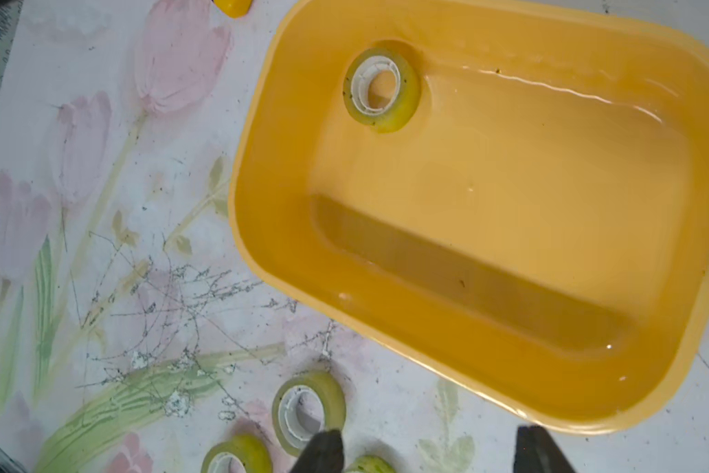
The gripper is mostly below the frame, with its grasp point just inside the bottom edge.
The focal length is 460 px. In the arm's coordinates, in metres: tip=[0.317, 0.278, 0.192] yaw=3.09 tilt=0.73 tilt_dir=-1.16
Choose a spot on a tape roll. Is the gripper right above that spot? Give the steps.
Tape roll: pixel (235, 467)
Going straight down, the gripper lands at: (536, 350)
Error right in the picture ≈ -0.214 m
Error up in the picture ≈ -0.090 m
Picture right, in the arm's axes = (cos(yaw), sin(yaw)) = (cos(3.09), sin(3.09)) = (-0.999, 0.052)
Picture up, in the arm's axes = (-sin(yaw), cos(yaw)) = (-0.052, -0.999)
Move = error right * picture right + error up * picture up = -0.214 * (-0.999, 0.052) + (-0.090) * (-0.052, -0.999) = (0.218, 0.079) m
Goal = tip + move = (0.317, 0.278) + (0.218, 0.079) = (0.535, 0.357) m
Distance to move = sqrt(0.218^2 + 0.079^2) = 0.232 m
Lined up (within 0.02 m)? 0.232 >= 0.02, so no
